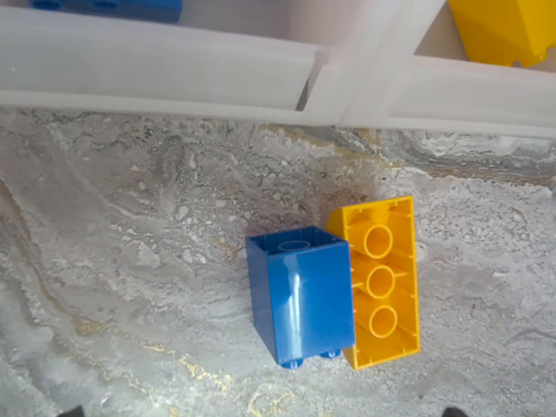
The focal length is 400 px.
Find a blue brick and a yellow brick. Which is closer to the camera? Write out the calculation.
Blue brick: at (302, 296), depth ≈ 14.2 cm
Yellow brick: at (381, 284), depth ≈ 16.4 cm
Depths: 14.2 < 16.4
Answer: blue brick
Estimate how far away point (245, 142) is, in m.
0.162
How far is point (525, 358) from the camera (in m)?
0.219
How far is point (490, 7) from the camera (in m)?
0.159
